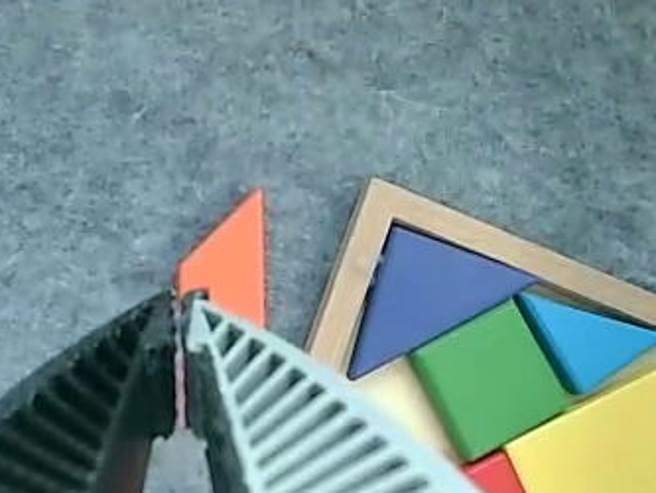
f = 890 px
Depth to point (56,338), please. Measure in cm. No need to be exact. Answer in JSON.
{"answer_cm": 25}

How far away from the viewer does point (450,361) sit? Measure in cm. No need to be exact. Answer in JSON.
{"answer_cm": 27}

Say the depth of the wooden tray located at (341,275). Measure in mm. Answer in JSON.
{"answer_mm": 269}

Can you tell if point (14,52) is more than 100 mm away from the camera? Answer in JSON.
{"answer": true}

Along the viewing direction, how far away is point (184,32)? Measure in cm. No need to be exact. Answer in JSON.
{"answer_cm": 27}

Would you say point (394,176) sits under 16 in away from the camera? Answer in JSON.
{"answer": true}

